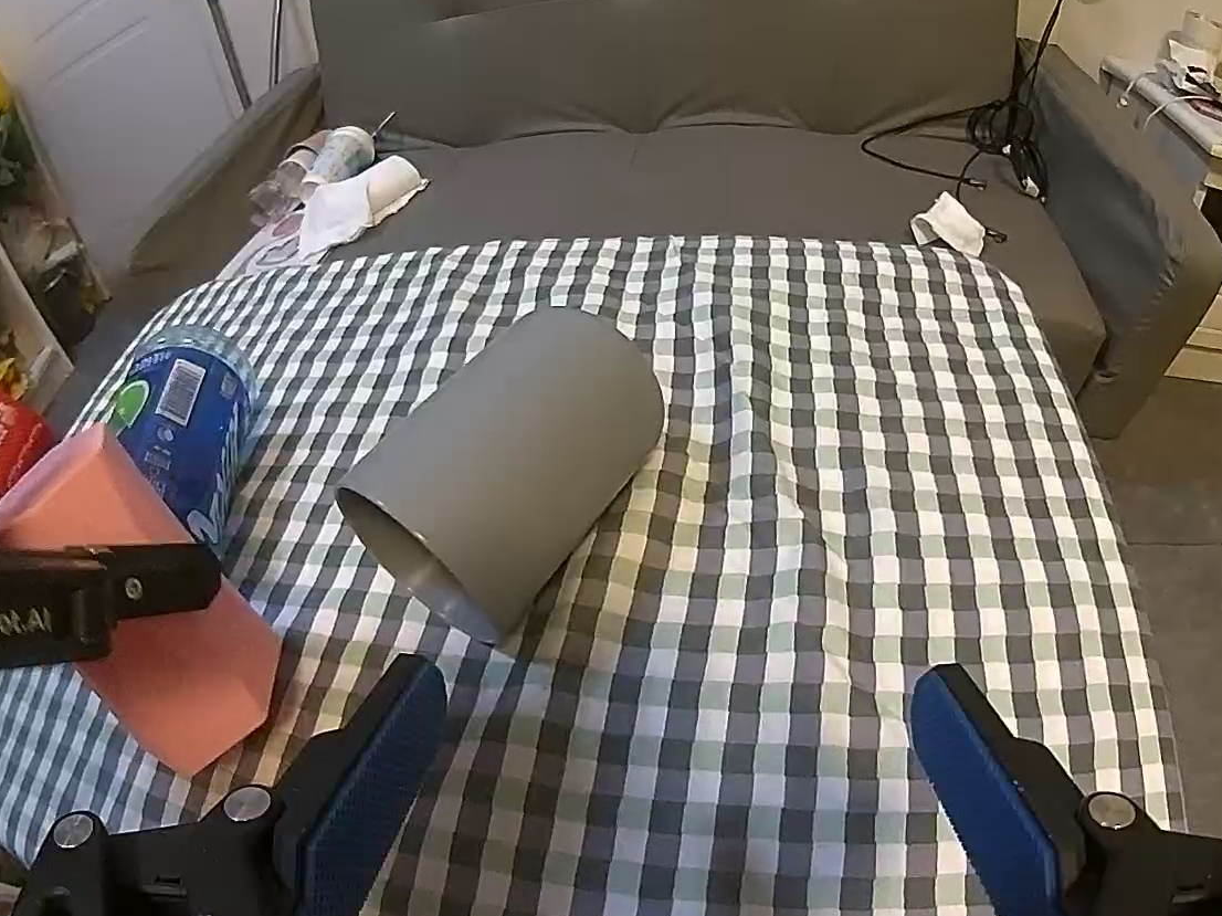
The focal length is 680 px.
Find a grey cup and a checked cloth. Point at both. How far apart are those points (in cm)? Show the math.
Grey cup: pixel (488, 484), depth ~ 18.5 cm
Checked cloth: pixel (678, 878), depth ~ 16.9 cm
Difference in the image plane ~ 12.3 cm
Depth difference = 18.5 - 16.9 = 1.6 cm
Straight-line distance = sqrt(difference in the image plane**2 + depth difference**2) = sqrt(12.3**2 + 1.6**2) = 12.4 cm
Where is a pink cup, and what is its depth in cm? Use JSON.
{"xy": [187, 678], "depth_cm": 16.4}
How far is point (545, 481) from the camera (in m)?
0.197
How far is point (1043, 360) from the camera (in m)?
0.293
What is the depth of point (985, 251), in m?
0.699
